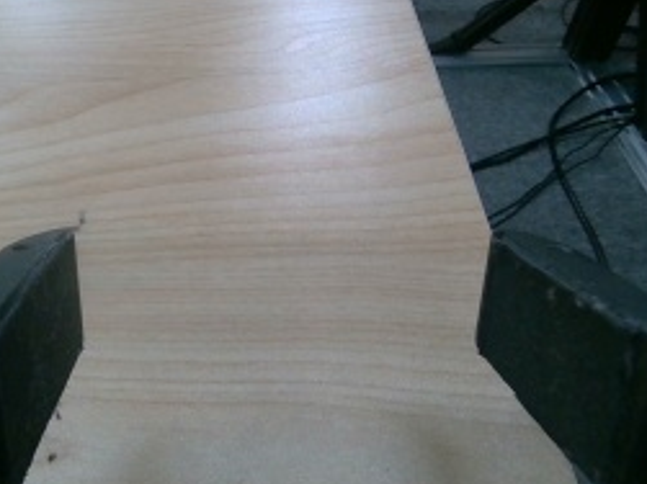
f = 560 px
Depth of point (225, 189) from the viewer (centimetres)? 16.5 centimetres
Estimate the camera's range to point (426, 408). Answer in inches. 5.0 inches
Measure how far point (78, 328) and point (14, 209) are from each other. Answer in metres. 0.082 metres
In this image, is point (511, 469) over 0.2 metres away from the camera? no
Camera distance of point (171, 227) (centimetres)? 15.5 centimetres
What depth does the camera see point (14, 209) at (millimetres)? 156 millimetres
